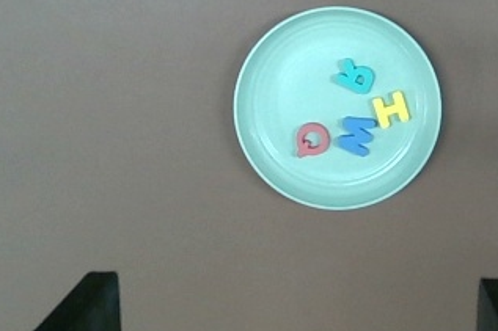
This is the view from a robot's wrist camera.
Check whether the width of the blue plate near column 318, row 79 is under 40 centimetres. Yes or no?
yes
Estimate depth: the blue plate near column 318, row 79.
~603 millimetres
